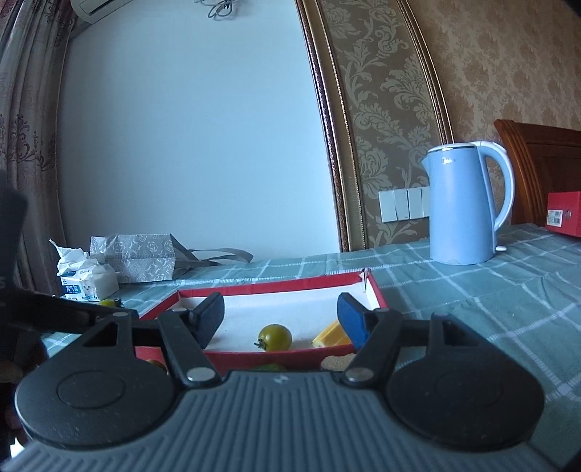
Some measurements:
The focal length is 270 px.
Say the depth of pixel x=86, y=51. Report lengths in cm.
91.4 cm

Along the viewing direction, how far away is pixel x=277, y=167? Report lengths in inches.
33.0 in

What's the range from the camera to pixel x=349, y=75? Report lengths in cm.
71.2 cm

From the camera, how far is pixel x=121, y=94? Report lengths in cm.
90.9 cm

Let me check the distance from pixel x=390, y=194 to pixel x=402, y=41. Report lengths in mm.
534 mm

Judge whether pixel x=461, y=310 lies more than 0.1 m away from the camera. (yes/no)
Yes

